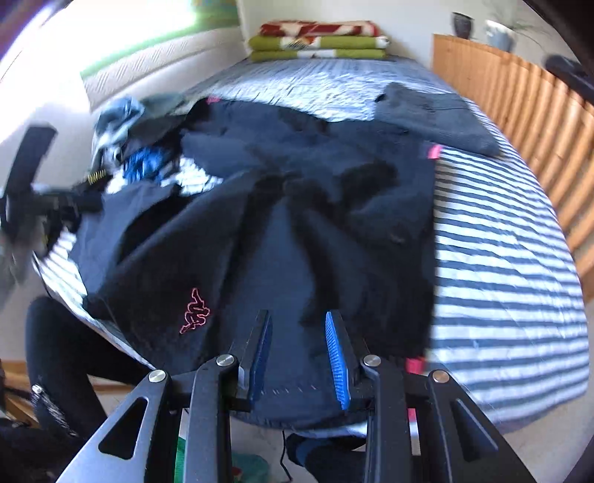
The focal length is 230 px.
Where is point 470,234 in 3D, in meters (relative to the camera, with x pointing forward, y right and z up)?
(0.220, 0.210, 0.027)

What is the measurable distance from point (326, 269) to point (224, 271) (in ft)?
0.29

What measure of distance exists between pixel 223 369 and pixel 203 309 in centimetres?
13.5

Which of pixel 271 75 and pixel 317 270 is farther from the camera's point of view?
pixel 271 75

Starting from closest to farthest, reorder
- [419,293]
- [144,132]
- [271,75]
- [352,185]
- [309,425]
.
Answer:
[309,425], [419,293], [352,185], [144,132], [271,75]

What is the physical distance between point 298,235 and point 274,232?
22mm

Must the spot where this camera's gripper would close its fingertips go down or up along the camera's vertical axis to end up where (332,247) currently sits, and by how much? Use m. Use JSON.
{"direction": "up", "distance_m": 0.045}

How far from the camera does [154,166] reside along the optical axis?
0.37m

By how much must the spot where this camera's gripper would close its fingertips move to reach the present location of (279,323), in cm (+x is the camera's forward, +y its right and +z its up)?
(4.6, -1.6, -1.6)

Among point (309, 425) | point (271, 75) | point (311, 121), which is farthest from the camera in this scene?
point (271, 75)

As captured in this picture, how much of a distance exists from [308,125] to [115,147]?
527 millimetres

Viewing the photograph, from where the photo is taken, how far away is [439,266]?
8.11 inches

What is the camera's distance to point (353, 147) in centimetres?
30.5

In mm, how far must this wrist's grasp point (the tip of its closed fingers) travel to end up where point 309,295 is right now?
50

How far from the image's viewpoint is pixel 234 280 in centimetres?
19.8

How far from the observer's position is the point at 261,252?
0.668ft

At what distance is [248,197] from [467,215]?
0.27m

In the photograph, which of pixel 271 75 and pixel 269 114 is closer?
pixel 269 114

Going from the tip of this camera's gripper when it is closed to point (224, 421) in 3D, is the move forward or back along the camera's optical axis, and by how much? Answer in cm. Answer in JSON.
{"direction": "back", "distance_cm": 8.0}

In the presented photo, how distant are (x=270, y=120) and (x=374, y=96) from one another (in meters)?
0.33

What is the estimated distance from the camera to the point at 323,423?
14.0 cm

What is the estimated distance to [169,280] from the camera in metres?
0.19

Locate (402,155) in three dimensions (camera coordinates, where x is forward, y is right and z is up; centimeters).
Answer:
(28.4, 15.3, 14.7)

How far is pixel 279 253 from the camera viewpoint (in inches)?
7.85

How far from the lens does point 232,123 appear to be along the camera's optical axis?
39.6 centimetres

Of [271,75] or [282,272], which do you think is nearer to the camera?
[282,272]

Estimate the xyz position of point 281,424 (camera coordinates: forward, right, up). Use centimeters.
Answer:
(14.3, -1.3, -13.1)
